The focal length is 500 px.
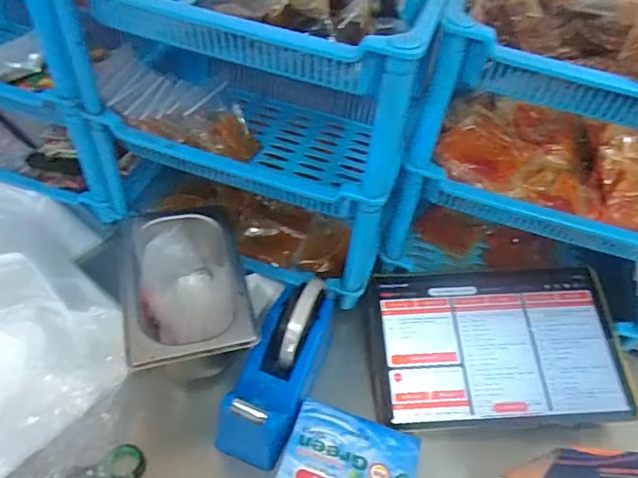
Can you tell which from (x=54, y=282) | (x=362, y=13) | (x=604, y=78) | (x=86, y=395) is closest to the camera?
(x=604, y=78)

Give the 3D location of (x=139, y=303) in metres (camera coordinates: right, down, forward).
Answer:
(-0.168, 0.061, 0.474)

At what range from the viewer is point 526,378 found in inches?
19.65

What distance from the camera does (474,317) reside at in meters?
0.53

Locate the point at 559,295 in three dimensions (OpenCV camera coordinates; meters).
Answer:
(0.262, 0.062, 0.542)

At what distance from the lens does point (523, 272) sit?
1.831 ft

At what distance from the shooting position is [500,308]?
0.54m

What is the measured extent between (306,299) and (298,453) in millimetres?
133

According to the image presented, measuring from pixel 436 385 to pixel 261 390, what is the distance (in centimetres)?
17.6

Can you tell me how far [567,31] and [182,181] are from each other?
0.47 m

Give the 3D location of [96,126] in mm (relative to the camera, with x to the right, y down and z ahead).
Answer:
(-213, -108, 484)

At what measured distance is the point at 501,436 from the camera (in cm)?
48.0

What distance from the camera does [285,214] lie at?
0.64 m

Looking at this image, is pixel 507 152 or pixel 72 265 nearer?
pixel 507 152

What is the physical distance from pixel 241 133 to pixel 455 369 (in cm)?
32.9

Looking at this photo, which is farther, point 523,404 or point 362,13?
point 523,404

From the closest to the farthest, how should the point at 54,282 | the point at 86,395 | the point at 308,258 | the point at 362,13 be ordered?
1. the point at 362,13
2. the point at 86,395
3. the point at 54,282
4. the point at 308,258

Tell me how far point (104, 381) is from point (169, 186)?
0.27 metres

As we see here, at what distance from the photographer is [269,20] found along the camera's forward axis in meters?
0.39

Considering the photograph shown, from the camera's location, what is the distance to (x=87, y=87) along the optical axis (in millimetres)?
459

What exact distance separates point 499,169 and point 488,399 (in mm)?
229

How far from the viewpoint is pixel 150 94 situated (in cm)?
49.5

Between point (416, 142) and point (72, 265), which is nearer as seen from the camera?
point (416, 142)
